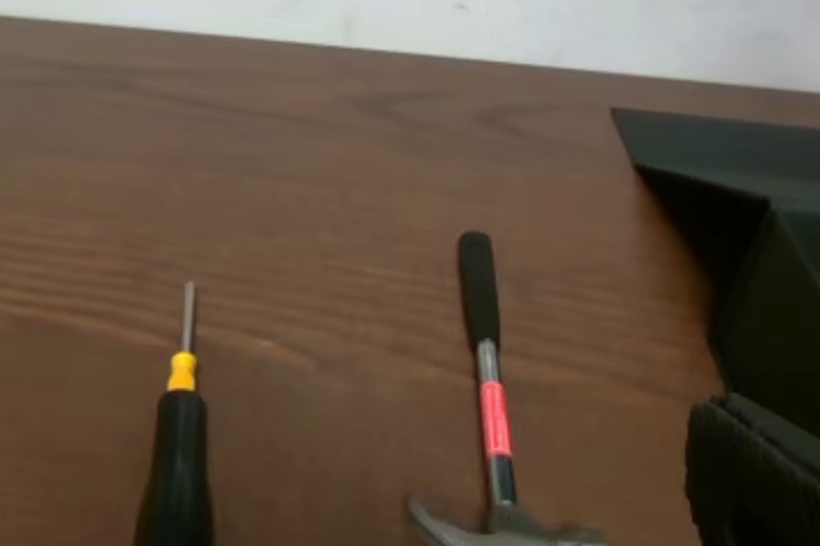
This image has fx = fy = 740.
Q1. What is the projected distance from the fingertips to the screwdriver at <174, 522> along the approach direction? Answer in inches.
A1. Around 3.7 in to go.

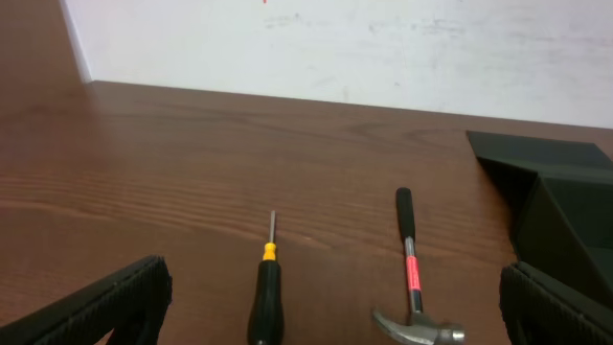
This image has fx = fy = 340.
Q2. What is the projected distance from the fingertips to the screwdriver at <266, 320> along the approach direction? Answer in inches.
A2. Around 3.7 in to go.

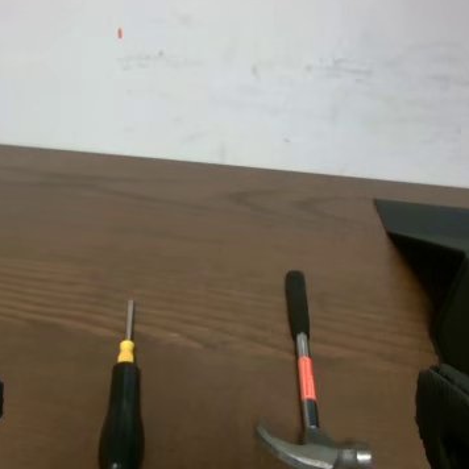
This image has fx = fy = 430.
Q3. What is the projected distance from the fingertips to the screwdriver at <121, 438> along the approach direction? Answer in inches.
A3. Around 3.7 in to go.

